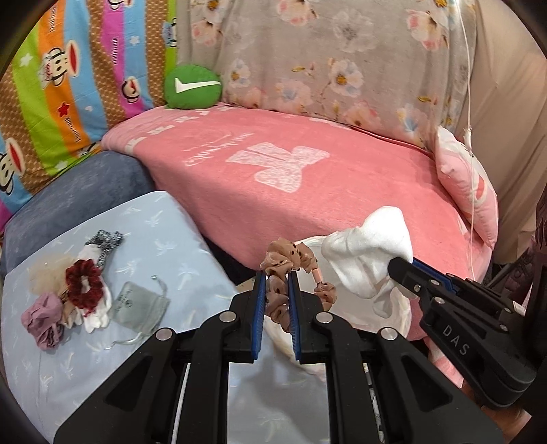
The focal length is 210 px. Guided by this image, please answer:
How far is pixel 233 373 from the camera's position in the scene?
0.21m

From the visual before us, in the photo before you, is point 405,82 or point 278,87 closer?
point 405,82

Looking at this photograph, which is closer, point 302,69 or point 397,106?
point 397,106

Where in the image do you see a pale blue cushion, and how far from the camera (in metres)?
[171,236], 0.379 metres

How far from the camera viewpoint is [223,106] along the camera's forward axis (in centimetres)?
105.9

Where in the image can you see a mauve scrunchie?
[41, 318]

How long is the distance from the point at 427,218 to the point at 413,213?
4.6 cm

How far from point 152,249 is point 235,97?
3.392 feet

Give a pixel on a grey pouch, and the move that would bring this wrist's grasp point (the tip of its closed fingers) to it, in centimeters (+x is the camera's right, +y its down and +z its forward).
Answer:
(140, 307), offset (-21.3, 9.6, 12.5)

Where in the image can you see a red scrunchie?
(84,283)

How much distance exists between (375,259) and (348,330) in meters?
0.10

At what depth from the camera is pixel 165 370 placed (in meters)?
0.05

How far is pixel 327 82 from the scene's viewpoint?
771 mm

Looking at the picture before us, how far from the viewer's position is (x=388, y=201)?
0.46 m

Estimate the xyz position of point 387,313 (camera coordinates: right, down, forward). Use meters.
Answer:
(0.109, 0.090, 0.176)

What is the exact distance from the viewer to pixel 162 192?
0.49 m

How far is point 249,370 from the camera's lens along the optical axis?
0.724ft

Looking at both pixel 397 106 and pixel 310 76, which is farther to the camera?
pixel 310 76

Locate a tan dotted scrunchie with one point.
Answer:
(287,273)

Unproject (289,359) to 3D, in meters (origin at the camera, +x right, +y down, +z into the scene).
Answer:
(0.014, 0.180, 0.236)

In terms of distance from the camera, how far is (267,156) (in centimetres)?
56.3

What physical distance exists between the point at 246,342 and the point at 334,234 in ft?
0.40

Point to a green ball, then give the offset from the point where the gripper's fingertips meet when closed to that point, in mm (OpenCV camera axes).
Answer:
[193,87], offset (-479, -803, 808)
